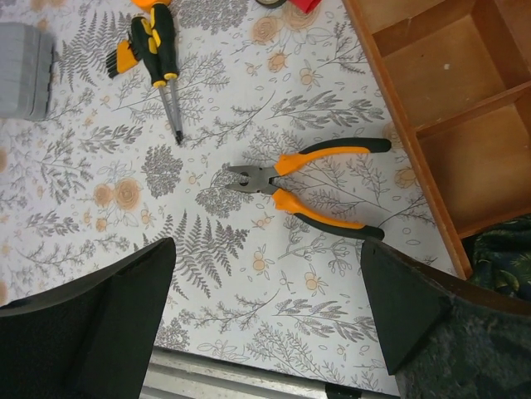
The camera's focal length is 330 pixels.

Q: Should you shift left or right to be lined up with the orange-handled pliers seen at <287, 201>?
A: Right
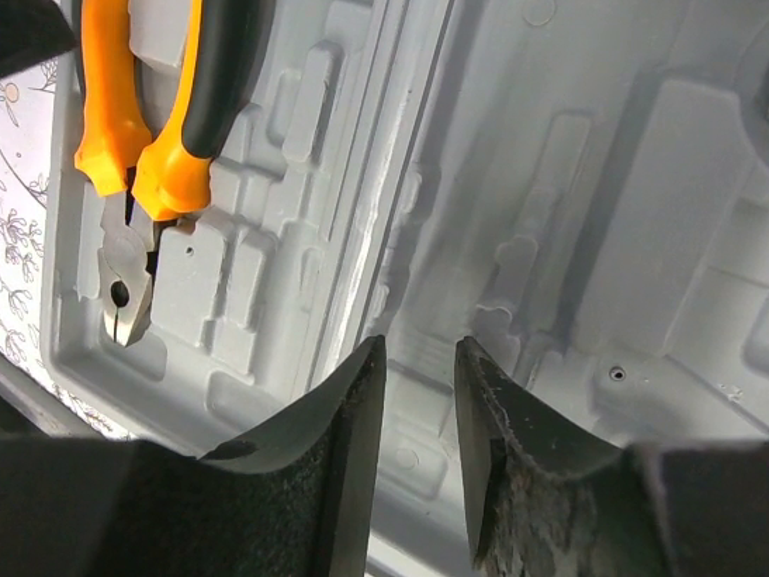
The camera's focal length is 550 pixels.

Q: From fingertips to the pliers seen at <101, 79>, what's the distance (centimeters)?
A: 13.5 cm
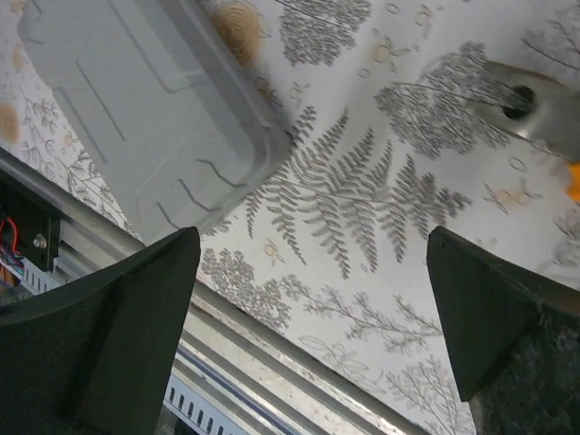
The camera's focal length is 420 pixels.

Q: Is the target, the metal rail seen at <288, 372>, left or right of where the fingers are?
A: Left
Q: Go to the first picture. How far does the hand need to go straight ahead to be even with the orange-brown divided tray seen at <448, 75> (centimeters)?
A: 17.9 cm
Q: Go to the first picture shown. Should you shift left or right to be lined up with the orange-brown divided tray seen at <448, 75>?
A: Right
